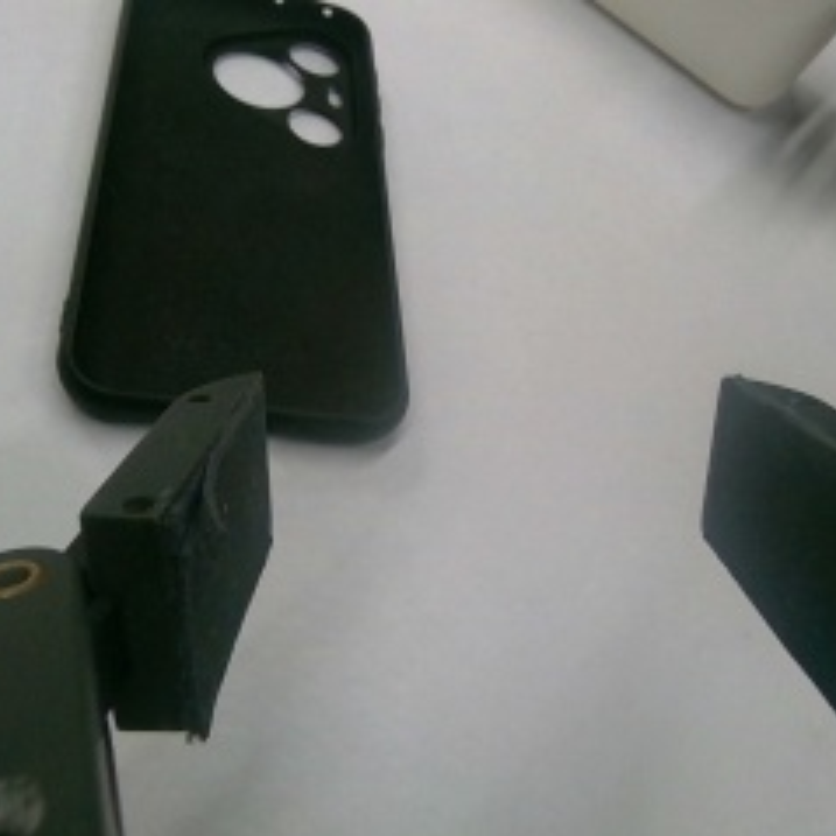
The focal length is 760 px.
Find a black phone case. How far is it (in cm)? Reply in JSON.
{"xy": [236, 278], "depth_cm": 19.4}
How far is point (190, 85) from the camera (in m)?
0.227
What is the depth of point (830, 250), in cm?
30.9
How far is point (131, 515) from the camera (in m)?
0.070
